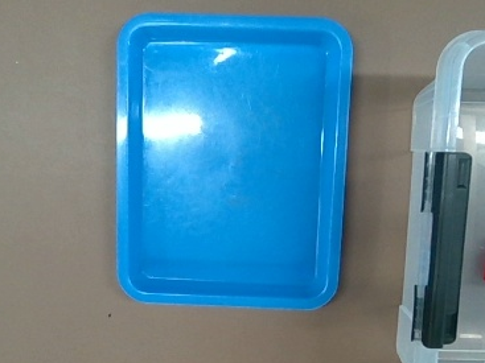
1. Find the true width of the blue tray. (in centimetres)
Approximately 26.3 cm.
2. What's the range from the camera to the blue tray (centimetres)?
Approximately 60.4 cm.
